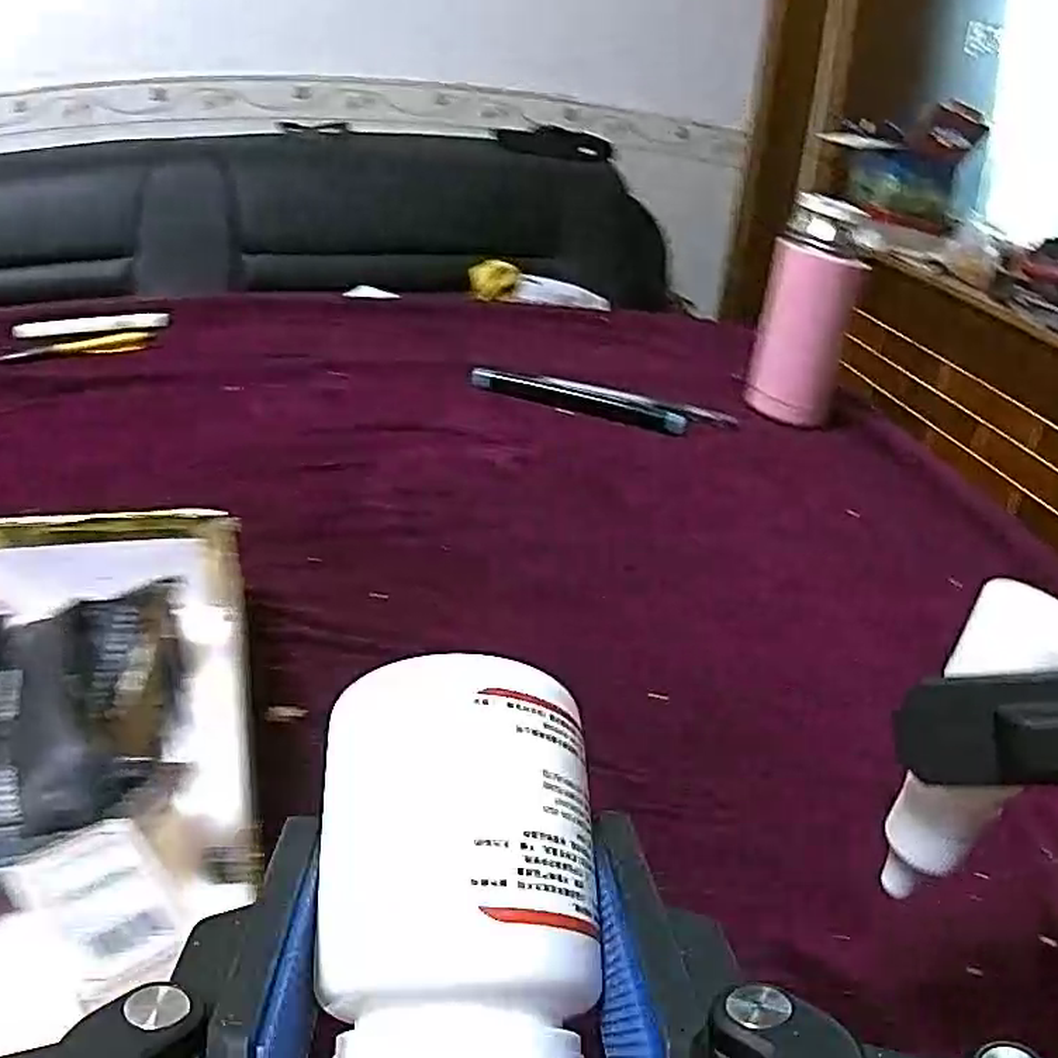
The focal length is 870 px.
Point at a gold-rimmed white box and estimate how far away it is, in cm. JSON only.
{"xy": [220, 533], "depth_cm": 31.8}
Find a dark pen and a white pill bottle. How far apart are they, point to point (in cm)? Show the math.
Dark pen: at (577, 400), depth ≈ 57.3 cm
White pill bottle: at (459, 843), depth ≈ 8.8 cm
Gap in the image plane ≈ 20.0 cm
Depth gap = 57.3 - 8.8 = 48.5 cm
Total distance = √(gap in the image plane² + depth gap²) = √(20.0² + 48.5²) = 52.5 cm
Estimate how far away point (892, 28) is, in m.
1.147
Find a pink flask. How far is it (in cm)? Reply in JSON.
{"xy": [802, 324], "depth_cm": 57.2}
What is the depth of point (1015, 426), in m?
0.975
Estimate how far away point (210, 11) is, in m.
1.319
